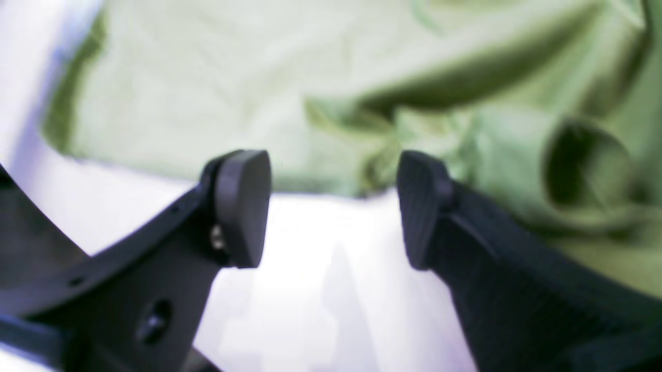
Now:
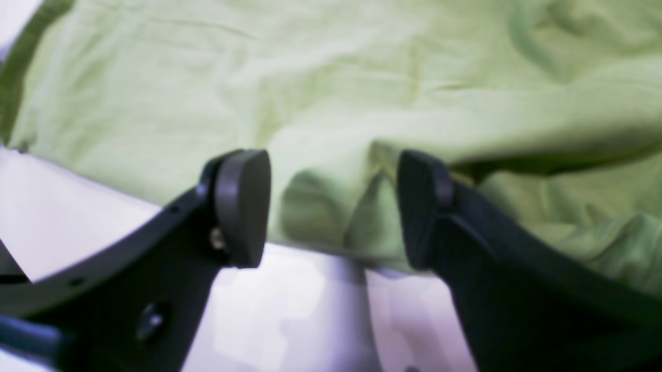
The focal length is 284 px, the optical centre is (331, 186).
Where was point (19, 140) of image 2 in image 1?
[81, 145]
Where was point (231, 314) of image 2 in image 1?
hidden
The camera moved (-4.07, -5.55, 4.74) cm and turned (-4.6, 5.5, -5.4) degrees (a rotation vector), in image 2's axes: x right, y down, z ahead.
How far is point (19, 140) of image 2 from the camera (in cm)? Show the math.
Same point in image 1: (81, 145)
Lens distortion: too large to triangulate
Estimated depth: about 21.7 cm
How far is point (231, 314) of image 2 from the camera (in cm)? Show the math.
Same point in image 1: hidden, so can't triangulate
Estimated depth: about 16.5 cm
